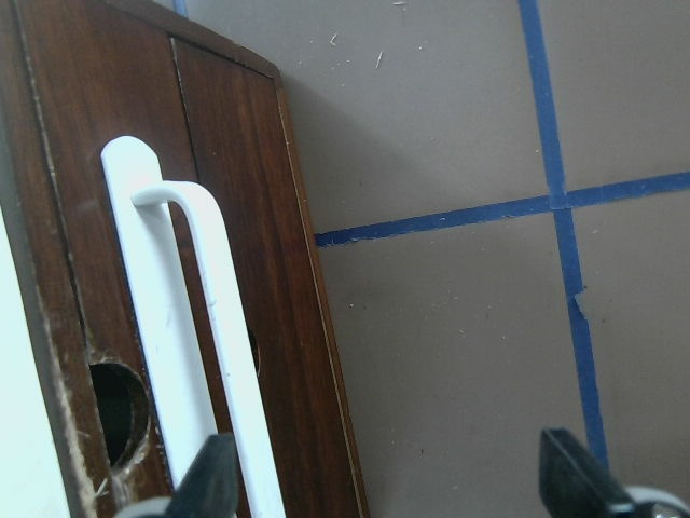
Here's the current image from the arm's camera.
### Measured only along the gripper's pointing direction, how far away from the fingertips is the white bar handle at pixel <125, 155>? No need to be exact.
2 centimeters

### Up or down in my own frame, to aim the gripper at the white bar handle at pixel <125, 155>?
up

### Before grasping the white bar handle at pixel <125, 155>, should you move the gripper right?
no

